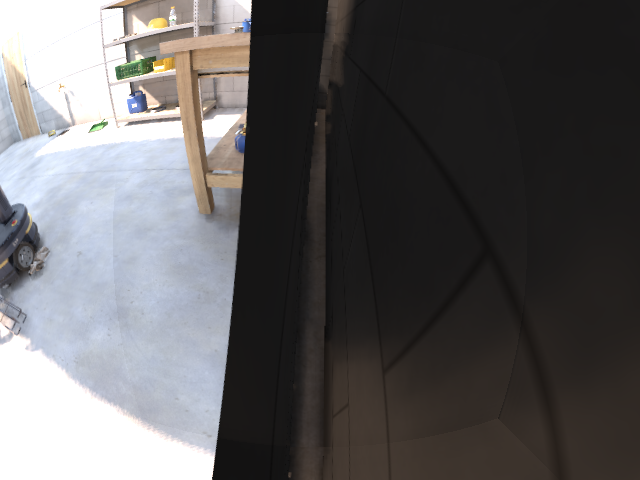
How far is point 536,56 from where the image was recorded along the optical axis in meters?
0.070

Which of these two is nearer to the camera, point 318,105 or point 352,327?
point 352,327

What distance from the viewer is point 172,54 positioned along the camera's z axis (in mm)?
2114

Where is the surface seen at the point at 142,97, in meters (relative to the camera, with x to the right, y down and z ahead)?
(-2.016, -1.618, 2.214)

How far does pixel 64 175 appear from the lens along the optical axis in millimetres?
1527

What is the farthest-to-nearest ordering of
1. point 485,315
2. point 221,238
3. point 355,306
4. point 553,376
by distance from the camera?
1. point 221,238
2. point 355,306
3. point 485,315
4. point 553,376

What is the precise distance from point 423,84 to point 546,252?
194mm

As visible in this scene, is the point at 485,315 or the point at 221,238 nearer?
the point at 485,315

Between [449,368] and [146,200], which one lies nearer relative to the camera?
[449,368]

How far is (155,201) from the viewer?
1.354m

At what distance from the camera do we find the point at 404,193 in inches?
10.00

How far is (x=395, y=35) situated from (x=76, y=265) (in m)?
1.576

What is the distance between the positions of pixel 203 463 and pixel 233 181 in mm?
1160

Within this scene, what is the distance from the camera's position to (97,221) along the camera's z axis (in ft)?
3.888

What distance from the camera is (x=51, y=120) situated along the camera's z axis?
91.70 inches

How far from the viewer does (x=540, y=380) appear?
0.222 ft

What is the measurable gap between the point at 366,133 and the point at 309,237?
0.837 meters

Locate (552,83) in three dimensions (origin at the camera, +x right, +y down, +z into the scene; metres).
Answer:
(0.097, -0.065, 0.065)

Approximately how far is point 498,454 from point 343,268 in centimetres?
54.9

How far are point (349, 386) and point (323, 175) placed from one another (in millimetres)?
1441

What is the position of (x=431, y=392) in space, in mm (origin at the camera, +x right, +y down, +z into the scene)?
(78, 107, 152)

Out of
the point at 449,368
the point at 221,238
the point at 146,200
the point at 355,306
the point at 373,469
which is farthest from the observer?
the point at 146,200

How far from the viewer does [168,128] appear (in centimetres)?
217.6
